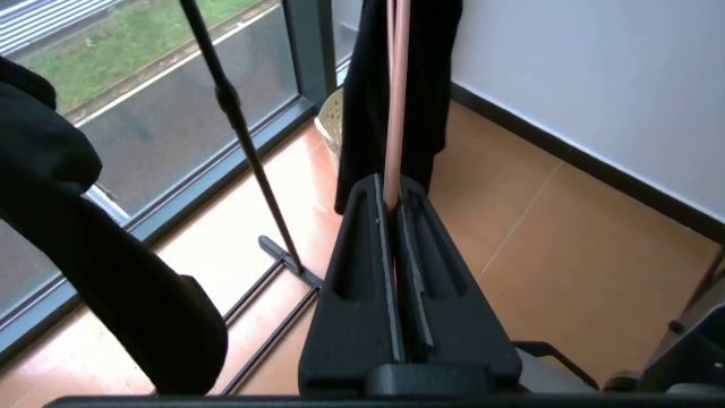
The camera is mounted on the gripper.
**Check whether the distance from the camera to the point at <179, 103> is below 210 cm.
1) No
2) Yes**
2) Yes

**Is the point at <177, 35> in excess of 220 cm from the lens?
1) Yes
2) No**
2) No

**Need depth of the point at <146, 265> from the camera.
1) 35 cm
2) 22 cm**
1) 35 cm

